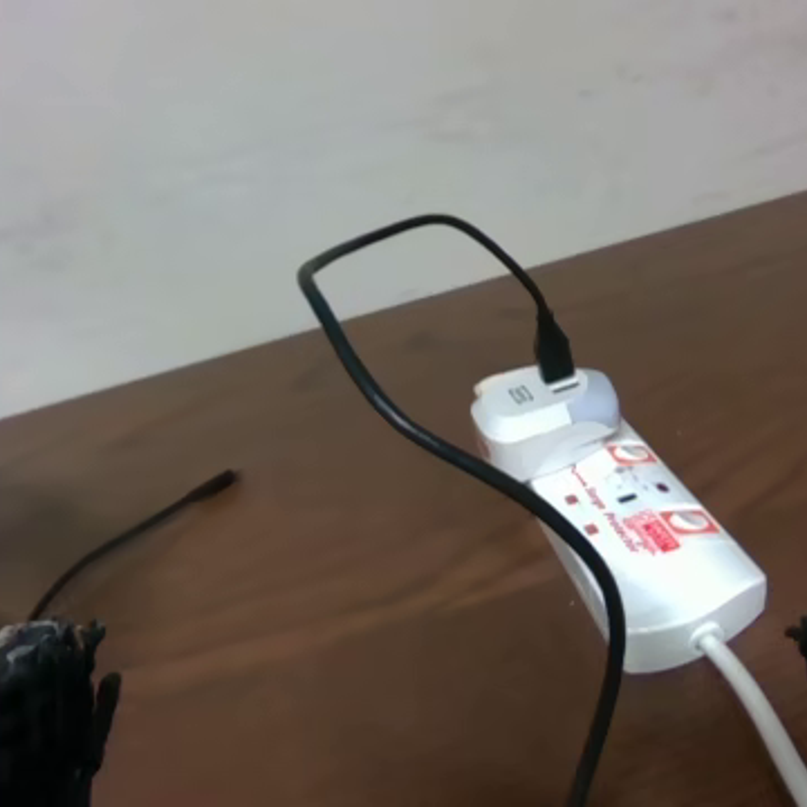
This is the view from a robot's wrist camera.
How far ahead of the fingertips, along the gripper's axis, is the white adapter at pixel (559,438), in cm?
23.3
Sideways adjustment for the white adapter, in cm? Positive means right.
6.1
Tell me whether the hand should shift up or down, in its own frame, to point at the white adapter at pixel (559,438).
down
